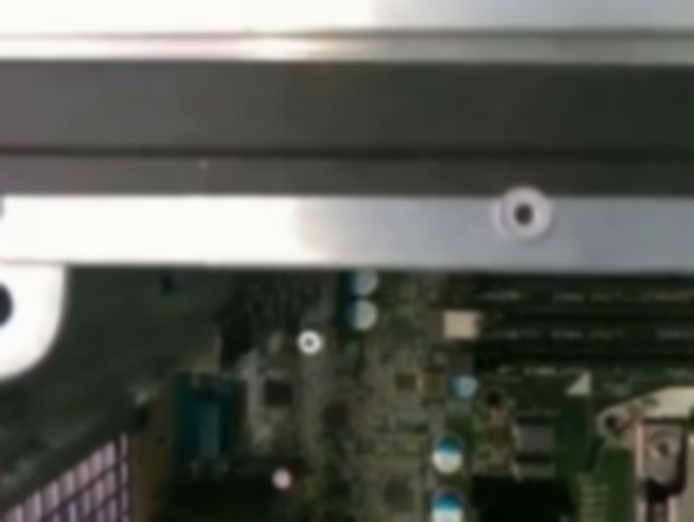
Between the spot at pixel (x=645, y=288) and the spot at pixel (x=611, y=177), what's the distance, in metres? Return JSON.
{"answer_m": 0.157}

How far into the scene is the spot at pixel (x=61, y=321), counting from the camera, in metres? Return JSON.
{"answer_m": 0.084}

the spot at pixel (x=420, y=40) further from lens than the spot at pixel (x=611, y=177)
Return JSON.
{"answer": true}

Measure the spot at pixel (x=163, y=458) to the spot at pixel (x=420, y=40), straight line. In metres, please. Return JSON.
{"answer_m": 0.139}

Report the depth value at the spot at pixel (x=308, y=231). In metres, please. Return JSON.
{"answer_m": 0.076}

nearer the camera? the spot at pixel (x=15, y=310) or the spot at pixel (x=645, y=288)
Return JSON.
{"answer": "spot at pixel (x=15, y=310)"}

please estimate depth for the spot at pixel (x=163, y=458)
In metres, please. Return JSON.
{"answer_m": 0.220}

